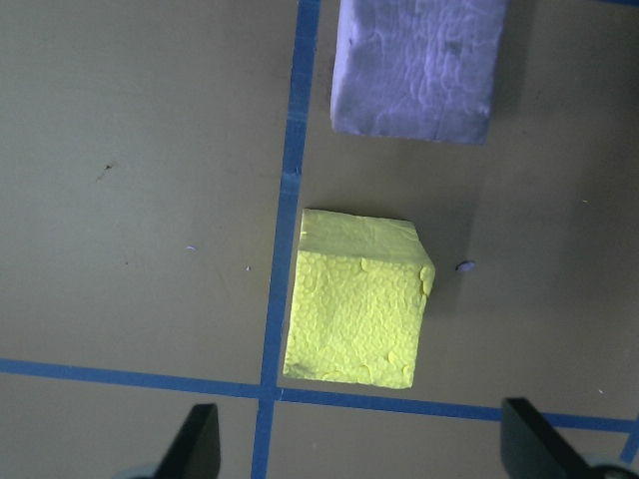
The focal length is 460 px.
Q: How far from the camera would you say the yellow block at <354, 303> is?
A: roughly 19 cm
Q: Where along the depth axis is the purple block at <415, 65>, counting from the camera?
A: roughly 16 cm
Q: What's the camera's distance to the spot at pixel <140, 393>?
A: roughly 28 cm
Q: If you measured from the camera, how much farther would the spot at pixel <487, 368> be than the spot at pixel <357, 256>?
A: roughly 9 cm
